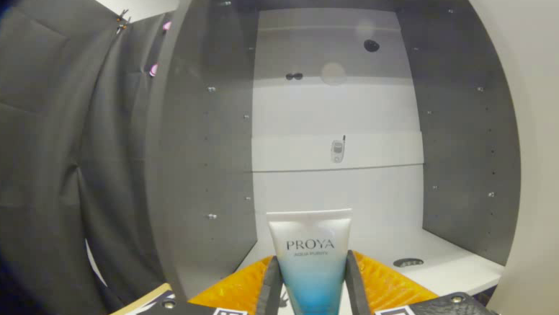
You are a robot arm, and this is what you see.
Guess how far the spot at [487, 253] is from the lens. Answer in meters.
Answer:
It's 0.207 m away.
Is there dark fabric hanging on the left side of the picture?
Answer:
Yes, dark fabric hangs on the left side.
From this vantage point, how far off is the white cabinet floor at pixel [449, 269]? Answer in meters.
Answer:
Somewhere near 0.225 m.
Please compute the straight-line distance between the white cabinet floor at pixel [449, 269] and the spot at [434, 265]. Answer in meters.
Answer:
About 0.031 m.
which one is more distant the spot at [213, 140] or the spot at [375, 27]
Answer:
the spot at [375, 27]
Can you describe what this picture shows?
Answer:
A gripper with orange parts holds a white and blue PROYA tube in front of an empty-looking cabinet with grey sides and a white back, with dark fabric hanging on the left.
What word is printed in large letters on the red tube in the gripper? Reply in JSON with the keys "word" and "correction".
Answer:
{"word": "PROYA", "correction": "The tube is not red; it is white fading to blue."}
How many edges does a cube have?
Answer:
A cube has 12 edges.
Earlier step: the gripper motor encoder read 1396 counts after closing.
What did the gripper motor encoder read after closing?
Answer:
1396 counts
